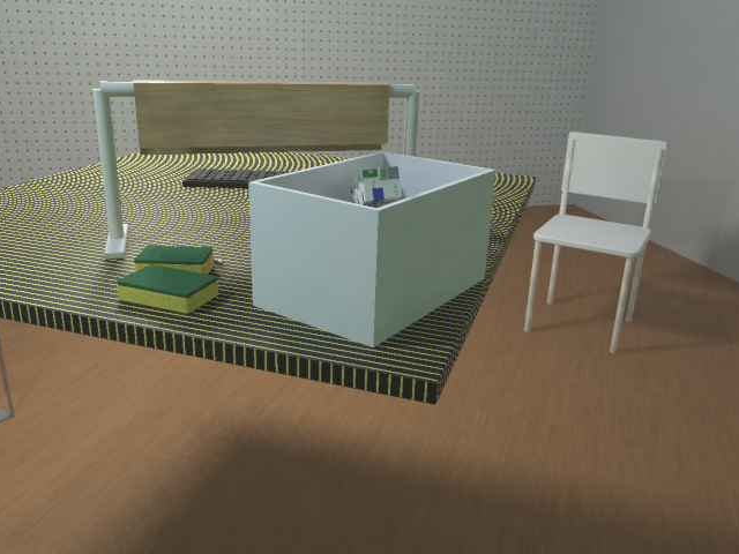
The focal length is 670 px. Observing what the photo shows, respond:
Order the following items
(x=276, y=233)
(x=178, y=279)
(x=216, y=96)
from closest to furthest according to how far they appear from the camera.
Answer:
(x=276, y=233) < (x=178, y=279) < (x=216, y=96)

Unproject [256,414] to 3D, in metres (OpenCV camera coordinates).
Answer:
(-0.391, 0.480, 2.324)

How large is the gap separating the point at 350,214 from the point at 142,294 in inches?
12.61

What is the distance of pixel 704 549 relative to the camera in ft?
5.844

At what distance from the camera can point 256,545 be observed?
5.744ft

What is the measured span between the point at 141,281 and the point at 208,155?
40.85 inches

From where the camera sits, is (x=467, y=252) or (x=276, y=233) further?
(x=467, y=252)

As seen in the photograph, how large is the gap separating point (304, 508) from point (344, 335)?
122.5 cm

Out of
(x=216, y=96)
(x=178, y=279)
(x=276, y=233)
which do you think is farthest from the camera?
(x=216, y=96)

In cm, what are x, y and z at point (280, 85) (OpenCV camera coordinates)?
(-14.7, -31.5, 110.0)

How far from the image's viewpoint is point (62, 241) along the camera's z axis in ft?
3.707

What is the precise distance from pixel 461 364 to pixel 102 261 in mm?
1886

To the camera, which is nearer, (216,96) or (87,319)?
(87,319)

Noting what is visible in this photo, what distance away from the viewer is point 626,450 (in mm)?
2192

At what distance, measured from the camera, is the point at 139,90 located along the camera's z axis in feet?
3.418

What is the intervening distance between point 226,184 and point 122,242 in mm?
452

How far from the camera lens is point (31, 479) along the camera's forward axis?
197.0cm

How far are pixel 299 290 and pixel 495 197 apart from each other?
31.17 inches

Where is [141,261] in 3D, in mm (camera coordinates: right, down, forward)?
(-332, -23, 973)

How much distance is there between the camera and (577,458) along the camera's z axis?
2143 mm

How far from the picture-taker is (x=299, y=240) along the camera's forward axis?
822 millimetres

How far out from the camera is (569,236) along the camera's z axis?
9.382 feet
